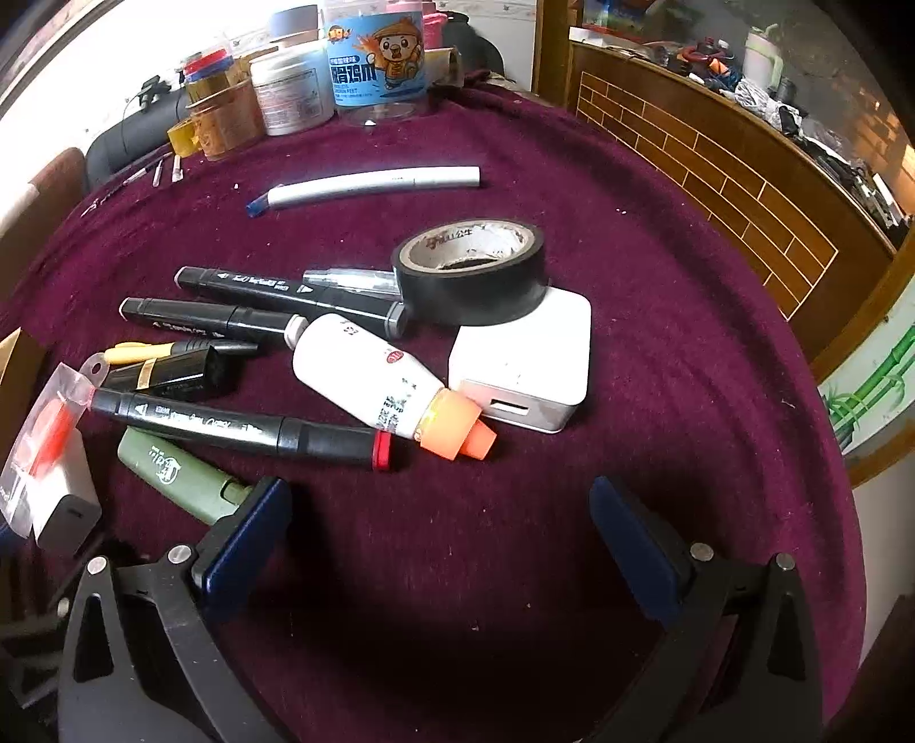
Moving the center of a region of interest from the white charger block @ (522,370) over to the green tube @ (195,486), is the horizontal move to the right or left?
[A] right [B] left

B

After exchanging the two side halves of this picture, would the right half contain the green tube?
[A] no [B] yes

B

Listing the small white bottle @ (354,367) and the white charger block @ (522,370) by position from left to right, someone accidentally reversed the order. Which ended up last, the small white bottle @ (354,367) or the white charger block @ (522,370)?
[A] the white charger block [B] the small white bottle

B

